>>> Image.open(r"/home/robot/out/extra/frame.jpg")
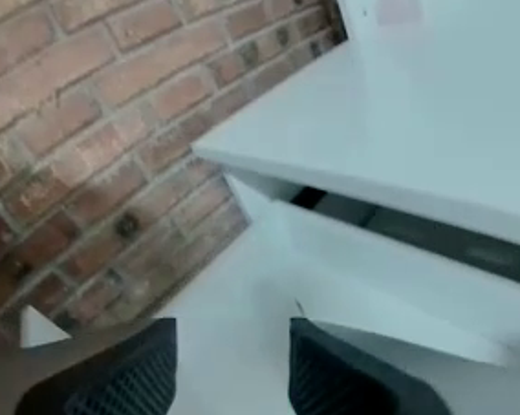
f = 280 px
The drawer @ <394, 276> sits 0.284 metres from the camera.
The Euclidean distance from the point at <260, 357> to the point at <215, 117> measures 0.369 metres.
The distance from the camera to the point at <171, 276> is 0.477 metres.
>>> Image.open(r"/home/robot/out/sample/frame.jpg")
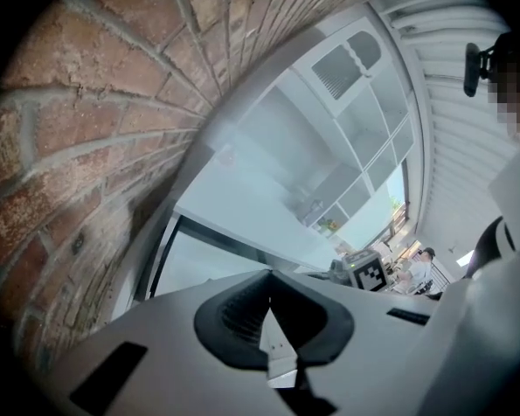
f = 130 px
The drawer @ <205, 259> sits 0.385 metres from the camera.
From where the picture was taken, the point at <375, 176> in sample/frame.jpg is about 0.826 metres away.
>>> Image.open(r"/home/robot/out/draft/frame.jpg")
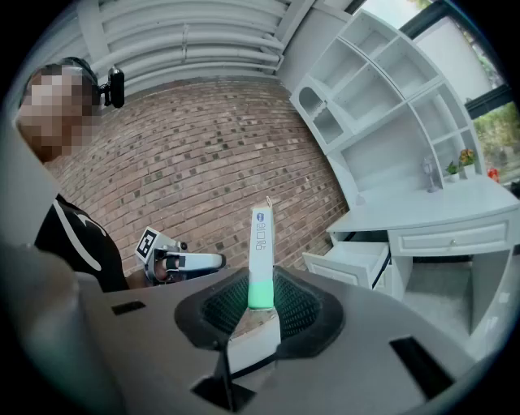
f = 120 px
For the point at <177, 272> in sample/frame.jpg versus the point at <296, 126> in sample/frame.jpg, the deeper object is the point at <296, 126> in sample/frame.jpg.
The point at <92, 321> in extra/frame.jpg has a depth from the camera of 0.394 metres.
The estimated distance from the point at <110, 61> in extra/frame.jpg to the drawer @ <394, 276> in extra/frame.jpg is 0.445 metres.
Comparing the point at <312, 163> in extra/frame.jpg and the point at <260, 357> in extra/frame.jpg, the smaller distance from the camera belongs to the point at <312, 163> in extra/frame.jpg.
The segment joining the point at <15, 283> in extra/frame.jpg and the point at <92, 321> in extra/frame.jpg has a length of 0.139 metres.
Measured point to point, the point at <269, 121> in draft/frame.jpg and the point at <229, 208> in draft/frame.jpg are 0.850 metres apart.
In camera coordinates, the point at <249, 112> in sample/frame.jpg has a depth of 0.451 metres.
